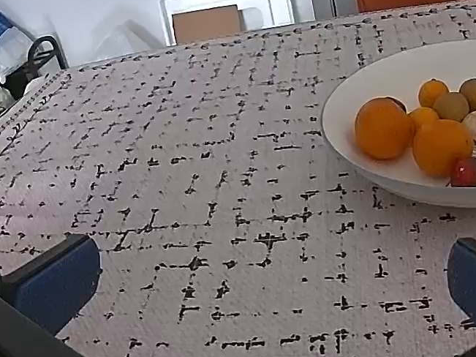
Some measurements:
If you scanned the image starting at its left edge, which would you reach last, the orange at pixel (383,130) or the small red fruit at pixel (468,173)?
the small red fruit

Which way, right or left in the camera's view, would the orange at pixel (383,130) move if kicked on the side turned toward the small red fruit at pixel (468,173)?
left

